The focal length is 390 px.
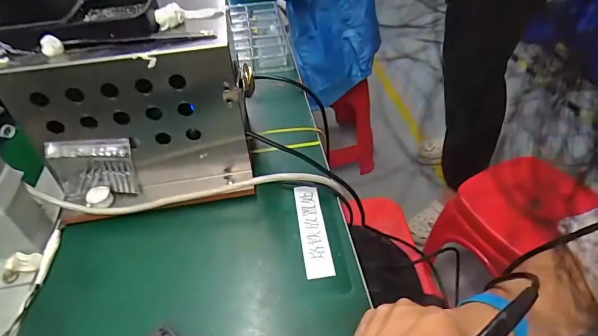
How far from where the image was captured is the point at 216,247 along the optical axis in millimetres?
384

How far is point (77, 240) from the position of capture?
15.58 inches

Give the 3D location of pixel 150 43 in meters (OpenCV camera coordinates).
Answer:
(-0.130, -0.110, 0.342)

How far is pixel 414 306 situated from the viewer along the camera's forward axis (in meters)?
0.262

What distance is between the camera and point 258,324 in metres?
0.324

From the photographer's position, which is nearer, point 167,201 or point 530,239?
point 167,201

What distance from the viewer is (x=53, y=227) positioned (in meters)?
0.406

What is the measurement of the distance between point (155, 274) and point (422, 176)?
4.193ft

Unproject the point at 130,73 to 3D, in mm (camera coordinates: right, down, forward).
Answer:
(-147, -83, 341)

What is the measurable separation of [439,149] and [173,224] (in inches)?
50.13

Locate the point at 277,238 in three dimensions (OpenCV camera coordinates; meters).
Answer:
(-0.022, 0.071, 0.394)

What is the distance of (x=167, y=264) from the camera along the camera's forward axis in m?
0.370

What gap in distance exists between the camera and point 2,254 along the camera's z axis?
0.371 m

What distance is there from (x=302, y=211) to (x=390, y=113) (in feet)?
3.721

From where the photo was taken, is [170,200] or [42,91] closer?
[42,91]

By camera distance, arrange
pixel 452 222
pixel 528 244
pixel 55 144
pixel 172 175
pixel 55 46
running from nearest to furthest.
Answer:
pixel 55 46, pixel 55 144, pixel 172 175, pixel 528 244, pixel 452 222

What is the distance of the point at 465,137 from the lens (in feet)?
4.609

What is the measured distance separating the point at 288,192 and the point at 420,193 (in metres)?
1.138

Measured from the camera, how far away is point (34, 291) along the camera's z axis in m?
0.352

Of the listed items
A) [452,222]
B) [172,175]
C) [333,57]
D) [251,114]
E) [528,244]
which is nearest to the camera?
[172,175]

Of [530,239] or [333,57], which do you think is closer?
[530,239]

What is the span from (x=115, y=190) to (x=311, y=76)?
30.30 inches

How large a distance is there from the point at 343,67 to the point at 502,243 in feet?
2.035
